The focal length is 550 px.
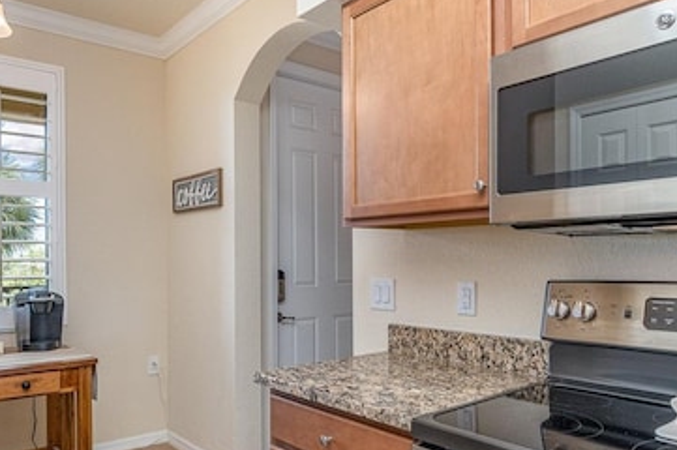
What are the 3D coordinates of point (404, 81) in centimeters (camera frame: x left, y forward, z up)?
(-18, 163, 40)

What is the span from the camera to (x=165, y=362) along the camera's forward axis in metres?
3.59

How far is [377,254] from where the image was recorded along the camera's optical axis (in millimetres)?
2078

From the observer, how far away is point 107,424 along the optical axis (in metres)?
3.31

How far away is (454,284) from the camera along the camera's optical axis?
1822 mm

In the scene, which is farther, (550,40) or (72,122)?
(72,122)

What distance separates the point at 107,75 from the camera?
350 centimetres

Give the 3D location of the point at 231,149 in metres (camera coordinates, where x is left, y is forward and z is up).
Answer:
(0.61, 3.06, 0.42)

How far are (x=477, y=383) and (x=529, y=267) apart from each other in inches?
15.0

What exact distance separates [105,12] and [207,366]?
219cm

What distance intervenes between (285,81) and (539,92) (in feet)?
7.59

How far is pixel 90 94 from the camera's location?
11.2 feet

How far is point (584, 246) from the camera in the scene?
153cm

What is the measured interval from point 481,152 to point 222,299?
2.03 meters

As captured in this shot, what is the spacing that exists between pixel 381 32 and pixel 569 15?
0.58 m

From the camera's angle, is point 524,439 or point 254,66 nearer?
point 524,439

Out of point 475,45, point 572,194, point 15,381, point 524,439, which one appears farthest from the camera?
point 15,381

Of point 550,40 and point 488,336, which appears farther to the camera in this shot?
point 488,336

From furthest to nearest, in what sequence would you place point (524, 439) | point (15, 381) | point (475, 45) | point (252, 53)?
point (252, 53) > point (15, 381) > point (475, 45) > point (524, 439)

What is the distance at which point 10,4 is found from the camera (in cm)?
309

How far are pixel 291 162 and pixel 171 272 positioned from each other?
1.12 m

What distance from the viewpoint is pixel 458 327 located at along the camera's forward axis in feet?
5.88

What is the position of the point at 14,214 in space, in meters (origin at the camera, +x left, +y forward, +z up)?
(1.89, 3.06, 0.06)
